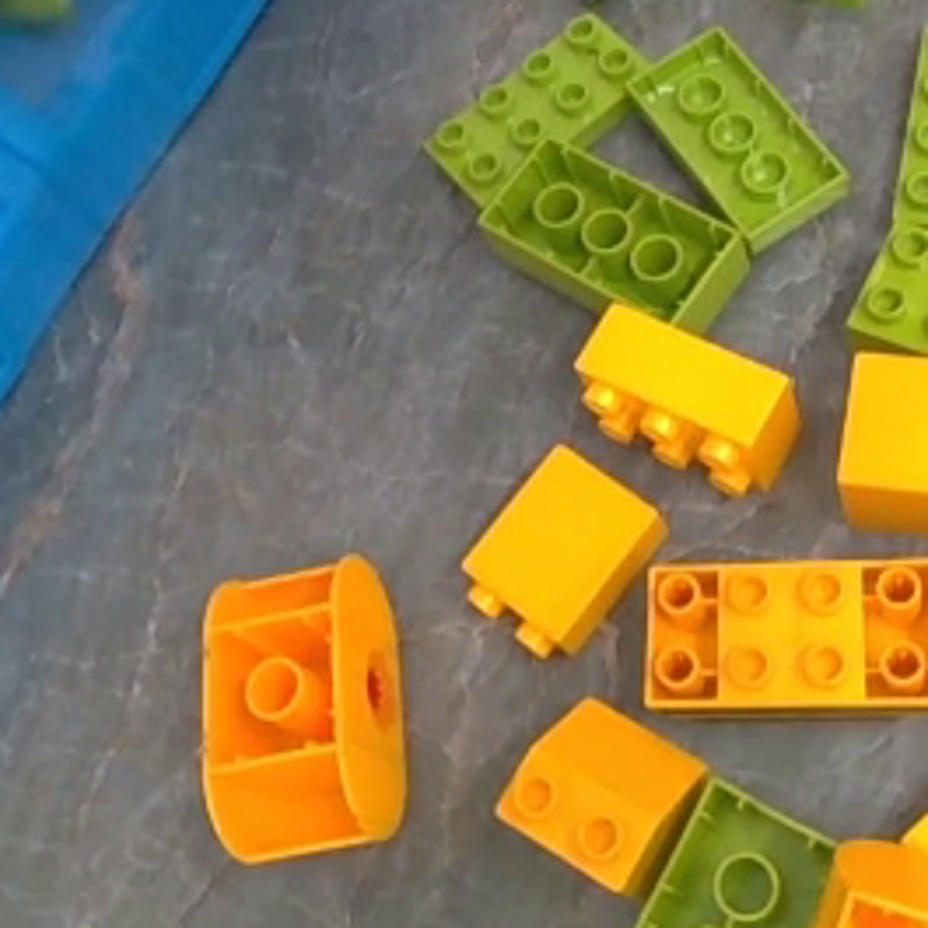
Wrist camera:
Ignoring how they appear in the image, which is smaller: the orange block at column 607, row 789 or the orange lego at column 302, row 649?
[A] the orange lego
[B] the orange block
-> B
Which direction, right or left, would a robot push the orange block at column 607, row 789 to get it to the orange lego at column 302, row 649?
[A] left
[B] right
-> A
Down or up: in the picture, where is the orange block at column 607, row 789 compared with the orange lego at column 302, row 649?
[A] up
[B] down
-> B
